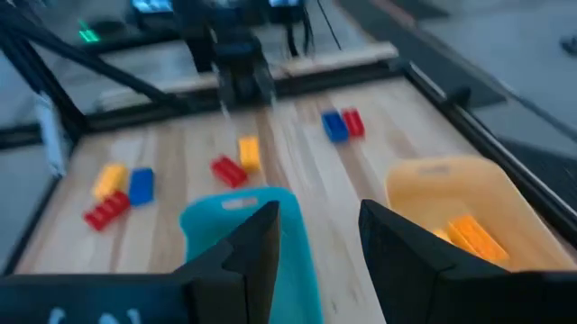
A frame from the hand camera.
Input: i need the depth for the blue block at (141, 192)
Answer in meters.
Output: 0.458
Input: Could you check which is nearer to the camera, the red block at (229, 172) or the orange bin at (442, 189)?
Output: orange bin
Input: check: width of the blue block at (141, 192) < 0.015 m? Yes or no?
Output: No
Input: Estimate the distance between the camera and the teal bin at (213, 216). Answer in meters.
Output: 0.375
